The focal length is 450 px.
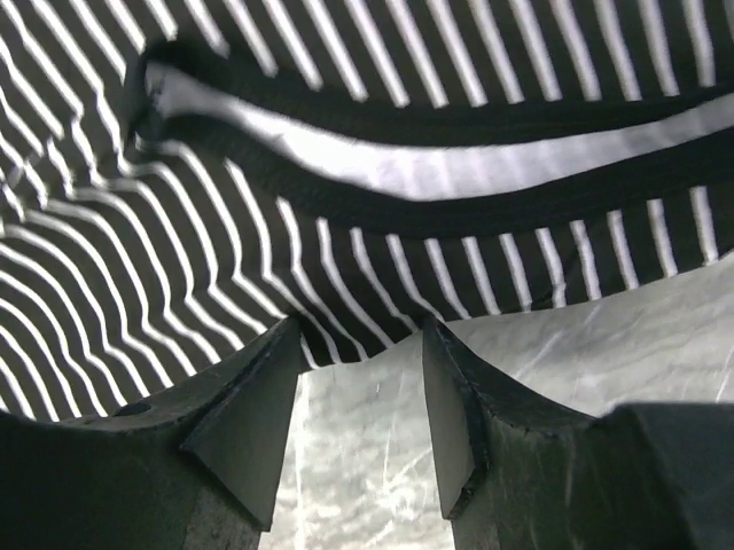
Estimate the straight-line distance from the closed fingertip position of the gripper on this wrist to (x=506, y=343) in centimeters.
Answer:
4.9

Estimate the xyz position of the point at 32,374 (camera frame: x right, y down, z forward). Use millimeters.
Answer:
(-129, 38, 168)

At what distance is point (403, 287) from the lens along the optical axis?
0.467 feet

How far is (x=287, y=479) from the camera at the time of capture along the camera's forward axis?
0.181 meters

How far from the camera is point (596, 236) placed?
5.24 inches

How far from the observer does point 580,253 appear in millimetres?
135

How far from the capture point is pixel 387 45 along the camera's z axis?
0.118 m

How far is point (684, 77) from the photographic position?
0.380 feet

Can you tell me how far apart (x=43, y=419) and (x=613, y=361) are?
213mm

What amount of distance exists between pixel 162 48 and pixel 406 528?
0.632ft

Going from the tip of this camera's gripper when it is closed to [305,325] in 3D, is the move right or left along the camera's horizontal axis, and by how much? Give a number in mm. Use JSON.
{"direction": "left", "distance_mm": 18}

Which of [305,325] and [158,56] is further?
[305,325]

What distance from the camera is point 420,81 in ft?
0.397

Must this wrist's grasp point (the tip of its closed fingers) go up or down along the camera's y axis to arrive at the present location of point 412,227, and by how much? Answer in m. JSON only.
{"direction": "up", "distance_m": 0.032}

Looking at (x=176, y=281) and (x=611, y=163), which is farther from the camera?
(x=176, y=281)

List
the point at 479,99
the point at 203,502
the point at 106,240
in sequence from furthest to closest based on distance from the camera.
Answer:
1. the point at 106,240
2. the point at 479,99
3. the point at 203,502

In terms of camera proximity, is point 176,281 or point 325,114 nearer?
point 325,114

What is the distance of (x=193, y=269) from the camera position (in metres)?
0.147

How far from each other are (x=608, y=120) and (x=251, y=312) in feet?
0.399

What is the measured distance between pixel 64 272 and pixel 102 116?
0.057m

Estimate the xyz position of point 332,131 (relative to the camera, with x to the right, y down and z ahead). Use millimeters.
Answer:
(-12, -40, 128)

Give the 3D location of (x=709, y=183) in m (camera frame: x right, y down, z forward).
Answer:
(0.092, -0.025, 0.124)

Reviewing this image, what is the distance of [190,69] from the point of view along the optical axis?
0.125 meters

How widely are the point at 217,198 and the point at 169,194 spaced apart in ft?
0.050

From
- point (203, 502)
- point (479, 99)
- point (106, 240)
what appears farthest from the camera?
point (106, 240)

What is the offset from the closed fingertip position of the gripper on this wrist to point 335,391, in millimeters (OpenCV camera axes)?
(-9, 24, 14)

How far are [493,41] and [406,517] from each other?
0.174m
